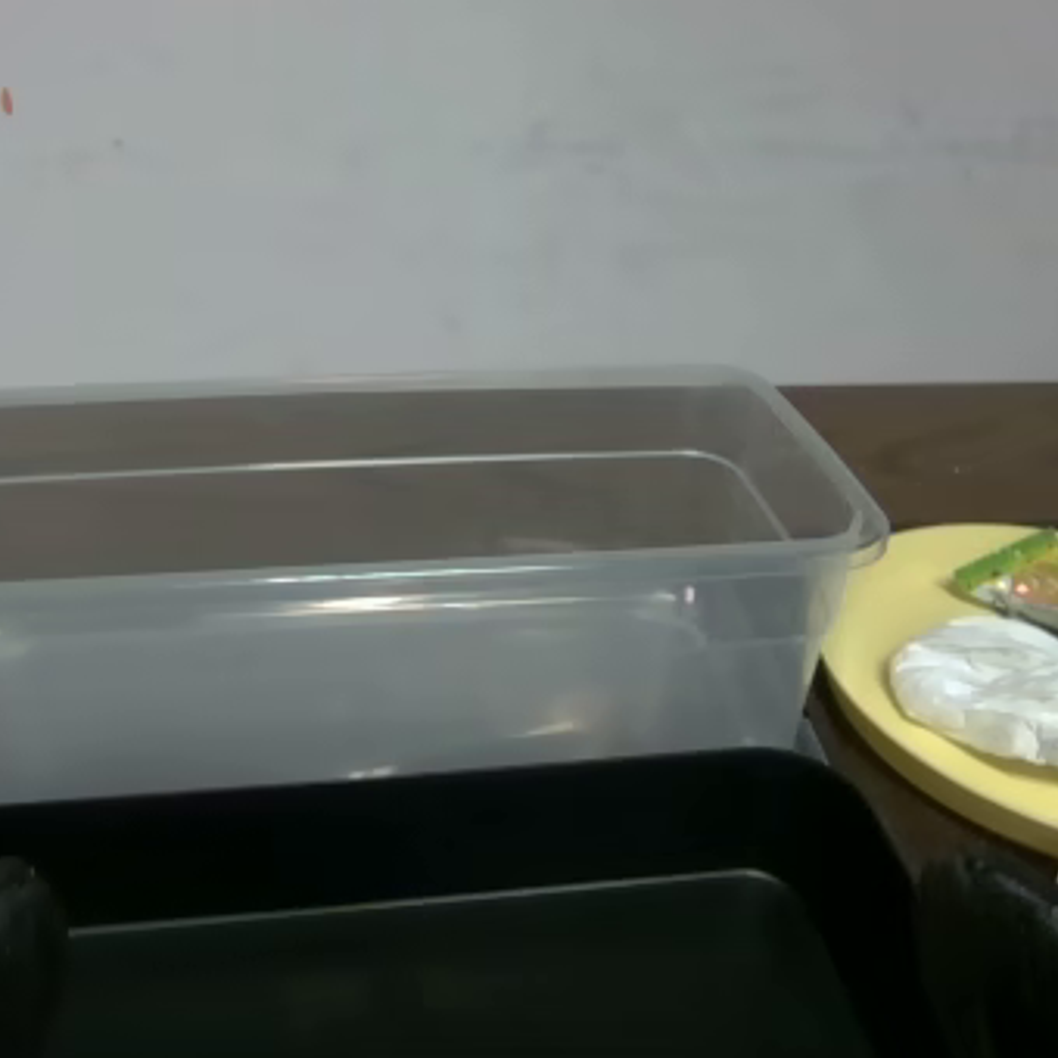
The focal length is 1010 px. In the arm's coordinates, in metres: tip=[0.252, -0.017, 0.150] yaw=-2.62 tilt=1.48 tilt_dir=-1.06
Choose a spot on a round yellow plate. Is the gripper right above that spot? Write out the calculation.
Round yellow plate: pixel (1009, 795)
Where the gripper would land: below the picture
Error right in the picture: about 0.178 m
Error up in the picture: about 0.173 m
Picture right, in the arm's axes = (cos(yaw), sin(yaw)) = (cos(-2.62), sin(-2.62)) = (-0.867, -0.498)
Picture up, in the arm's axes = (-sin(yaw), cos(yaw)) = (0.498, -0.867)
Move = error right * picture right + error up * picture up = 0.178 * (-0.867, -0.498) + 0.173 * (0.498, -0.867) = (-0.068, -0.239) m
New position = tip + move = (0.252, -0.017) + (-0.068, -0.239) = (0.184, -0.256) m
Distance to move = sqrt((-0.068)^2 + (-0.239)^2) = 0.248 m
Lined up (within 0.02 m)? 0.248 >= 0.02, so no
